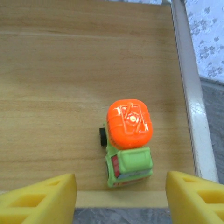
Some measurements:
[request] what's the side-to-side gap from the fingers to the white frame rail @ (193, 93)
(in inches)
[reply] Right 2.0 inches.
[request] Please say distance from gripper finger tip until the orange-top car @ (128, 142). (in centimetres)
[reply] ~2.1 centimetres.
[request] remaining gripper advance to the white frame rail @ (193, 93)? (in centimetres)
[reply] ~5.2 centimetres.
